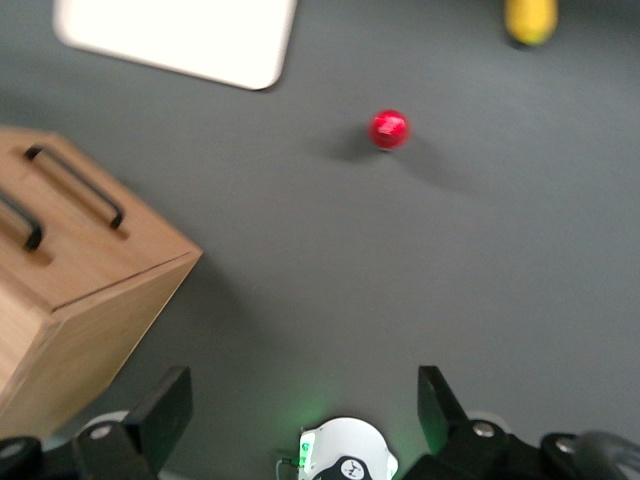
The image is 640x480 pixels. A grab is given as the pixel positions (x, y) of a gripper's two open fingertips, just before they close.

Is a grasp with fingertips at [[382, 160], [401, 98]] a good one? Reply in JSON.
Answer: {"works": true}

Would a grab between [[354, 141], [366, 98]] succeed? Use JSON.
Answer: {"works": false, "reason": "misses"}

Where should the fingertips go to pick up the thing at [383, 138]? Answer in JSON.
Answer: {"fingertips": [[366, 117], [411, 143]]}

